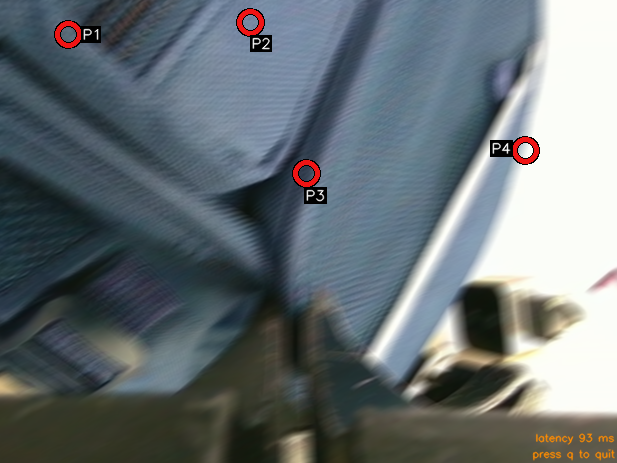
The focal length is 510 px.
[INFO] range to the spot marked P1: 9 cm
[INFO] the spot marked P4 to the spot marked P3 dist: 71 cm
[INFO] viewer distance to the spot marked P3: 13 cm
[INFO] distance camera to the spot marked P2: 11 cm
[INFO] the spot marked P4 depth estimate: 76 cm
